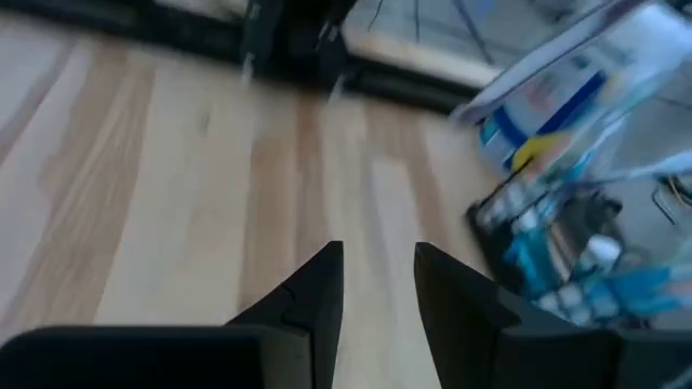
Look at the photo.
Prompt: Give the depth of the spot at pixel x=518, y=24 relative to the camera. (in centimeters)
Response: 342.2 cm or so.

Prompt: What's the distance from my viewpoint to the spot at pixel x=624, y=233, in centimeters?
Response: 29.3 cm, roughly.

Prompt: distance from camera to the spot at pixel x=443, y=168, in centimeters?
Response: 43.3 cm.

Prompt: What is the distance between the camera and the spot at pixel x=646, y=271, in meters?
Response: Approximately 0.247 m.

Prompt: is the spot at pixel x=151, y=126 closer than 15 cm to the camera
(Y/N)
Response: N.

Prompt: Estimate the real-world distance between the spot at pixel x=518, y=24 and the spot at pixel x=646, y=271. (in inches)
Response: Around 154.0 in, point to point.

